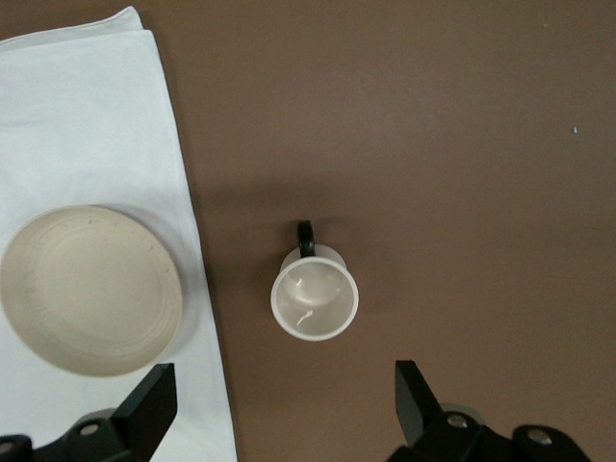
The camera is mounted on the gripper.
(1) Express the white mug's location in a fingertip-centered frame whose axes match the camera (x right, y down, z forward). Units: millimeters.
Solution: (17, 27, 326)
